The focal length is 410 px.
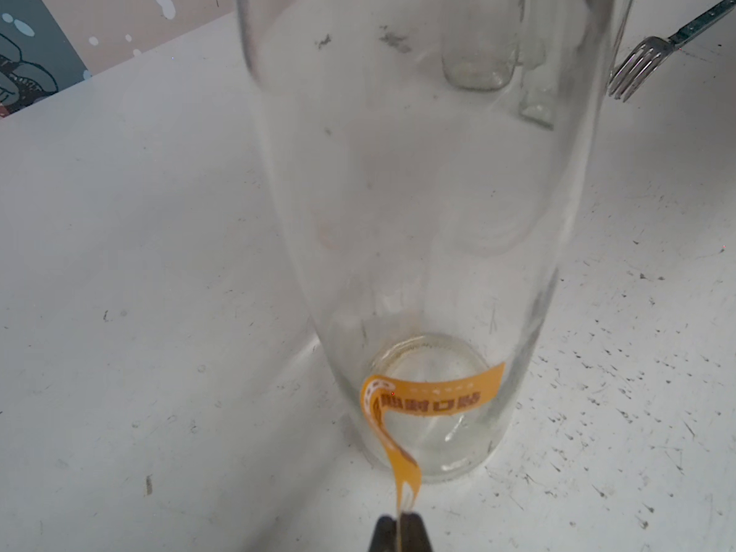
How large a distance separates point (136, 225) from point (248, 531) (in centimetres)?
22.4

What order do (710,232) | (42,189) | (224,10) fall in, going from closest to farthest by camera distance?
(710,232) < (42,189) < (224,10)

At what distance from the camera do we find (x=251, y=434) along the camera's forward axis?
20.3cm

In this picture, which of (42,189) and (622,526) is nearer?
(622,526)

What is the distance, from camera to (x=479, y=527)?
0.541 ft

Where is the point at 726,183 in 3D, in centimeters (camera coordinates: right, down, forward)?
(24.1, -5.8, 26.6)

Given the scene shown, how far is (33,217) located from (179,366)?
201 mm

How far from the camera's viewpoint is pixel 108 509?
19.2cm

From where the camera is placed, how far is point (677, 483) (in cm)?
16.4

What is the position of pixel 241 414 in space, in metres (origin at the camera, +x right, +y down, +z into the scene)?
(-0.062, 0.065, 0.211)

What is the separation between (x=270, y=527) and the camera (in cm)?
17.7

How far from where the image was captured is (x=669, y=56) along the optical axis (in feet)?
1.204

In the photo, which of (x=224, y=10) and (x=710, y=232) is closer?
(x=710, y=232)

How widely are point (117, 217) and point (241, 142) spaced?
0.359 feet

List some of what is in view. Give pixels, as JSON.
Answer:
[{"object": "orange label", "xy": [433, 393]}]

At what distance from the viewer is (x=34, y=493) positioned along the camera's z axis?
20.1 centimetres

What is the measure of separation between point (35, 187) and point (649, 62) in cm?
52.9

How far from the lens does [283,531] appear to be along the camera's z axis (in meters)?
0.175
